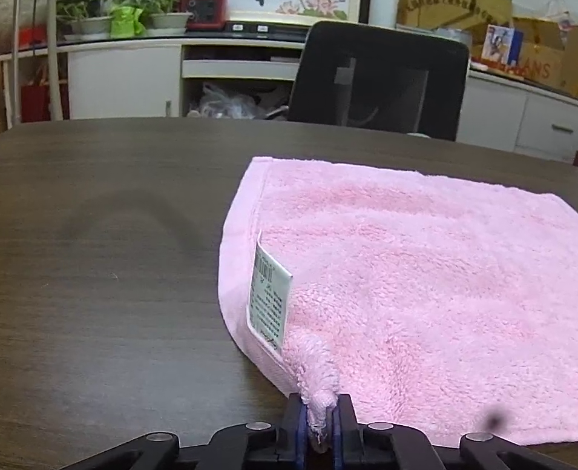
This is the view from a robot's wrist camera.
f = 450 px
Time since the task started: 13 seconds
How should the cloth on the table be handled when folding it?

Hold it firmly by a corner or edge and move it slowly so that it doesn't bunch up.

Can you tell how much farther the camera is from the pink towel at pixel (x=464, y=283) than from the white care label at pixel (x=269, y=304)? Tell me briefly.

7.4 cm more distance.

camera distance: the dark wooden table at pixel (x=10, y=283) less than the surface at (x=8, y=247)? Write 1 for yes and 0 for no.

1

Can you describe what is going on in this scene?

A black gripper is pinching the near corner of a pink towel that lies on a dark wooden table. Behind the table are a black chair and low white cabinets. Potted plants and a cardboard box sit on top of the cabinets.

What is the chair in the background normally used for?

It is normally used for sitting on.

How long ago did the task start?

13 seconds ago

